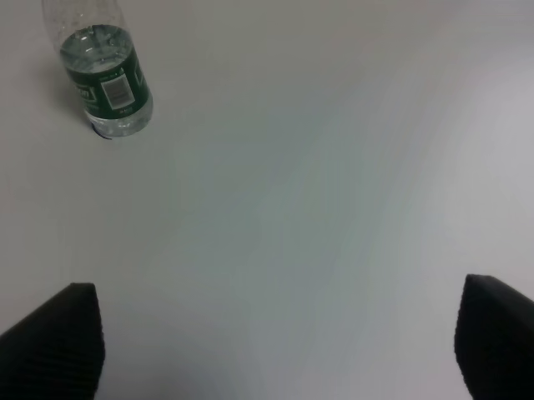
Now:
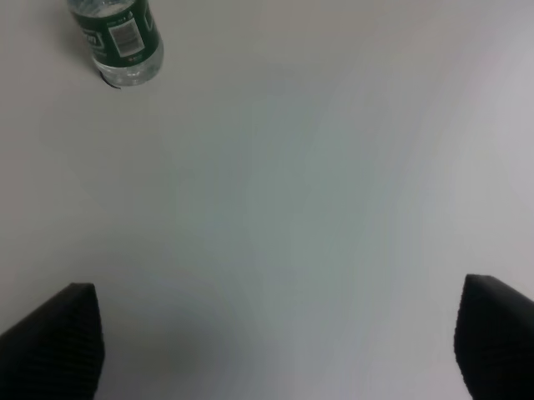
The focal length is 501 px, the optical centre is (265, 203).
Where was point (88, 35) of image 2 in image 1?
[82, 89]
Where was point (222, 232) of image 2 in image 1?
[209, 271]
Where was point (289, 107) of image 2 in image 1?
[272, 152]
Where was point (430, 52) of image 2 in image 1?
[401, 101]
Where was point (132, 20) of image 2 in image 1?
[123, 75]
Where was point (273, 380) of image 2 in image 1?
out of view
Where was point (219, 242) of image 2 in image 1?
[207, 281]
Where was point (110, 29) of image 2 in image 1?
[102, 84]
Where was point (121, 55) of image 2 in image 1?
[112, 108]
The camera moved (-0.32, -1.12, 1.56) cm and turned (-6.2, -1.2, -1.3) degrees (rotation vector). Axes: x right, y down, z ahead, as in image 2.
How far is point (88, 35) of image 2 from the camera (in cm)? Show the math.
Match in image 1: (82, 89)
Lens distortion: small
Corrected for the turn = (82, 89) rotated by (6.2, 1.2, 1.3) degrees = (92, 27)
Parallax in y = 27 − 35 = -8 px, too small to triangulate
Depth ≈ 38.5 cm
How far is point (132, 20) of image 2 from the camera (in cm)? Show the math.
Match in image 1: (123, 75)
Lens distortion: small
Corrected for the turn = (123, 75) rotated by (6.2, 1.2, 1.3) degrees = (133, 13)
Parallax in y = 13 − 20 = -7 px, too small to triangulate
Depth ≈ 37.7 cm
